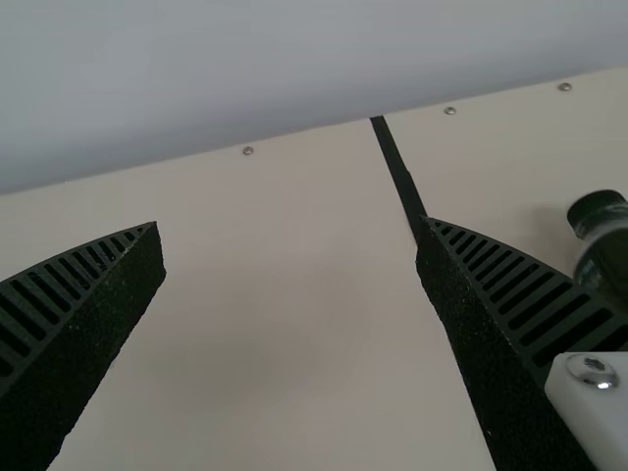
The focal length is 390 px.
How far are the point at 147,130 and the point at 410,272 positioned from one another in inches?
16.04

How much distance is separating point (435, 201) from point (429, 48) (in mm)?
223

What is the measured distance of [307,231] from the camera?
15.33 inches

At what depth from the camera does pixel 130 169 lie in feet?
1.674

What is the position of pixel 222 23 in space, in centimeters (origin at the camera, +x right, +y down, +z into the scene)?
(-10.5, -24.2, 43.5)

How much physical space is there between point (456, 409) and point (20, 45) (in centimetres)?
57.5

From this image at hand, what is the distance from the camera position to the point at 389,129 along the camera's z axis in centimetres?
46.6

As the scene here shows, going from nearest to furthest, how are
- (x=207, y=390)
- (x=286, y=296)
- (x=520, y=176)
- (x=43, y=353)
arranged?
(x=43, y=353)
(x=207, y=390)
(x=286, y=296)
(x=520, y=176)

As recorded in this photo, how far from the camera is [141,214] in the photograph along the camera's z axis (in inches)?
17.73

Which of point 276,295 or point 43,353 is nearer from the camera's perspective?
point 43,353

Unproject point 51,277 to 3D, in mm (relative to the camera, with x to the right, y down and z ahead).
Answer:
(-59, 9, 85)

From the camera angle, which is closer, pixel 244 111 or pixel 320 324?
pixel 320 324

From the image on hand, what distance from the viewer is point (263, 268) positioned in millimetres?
370

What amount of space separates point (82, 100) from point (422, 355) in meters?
0.503

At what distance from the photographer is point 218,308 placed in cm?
35.1

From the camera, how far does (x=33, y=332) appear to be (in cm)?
7.4

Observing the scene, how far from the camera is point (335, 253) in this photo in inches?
14.43
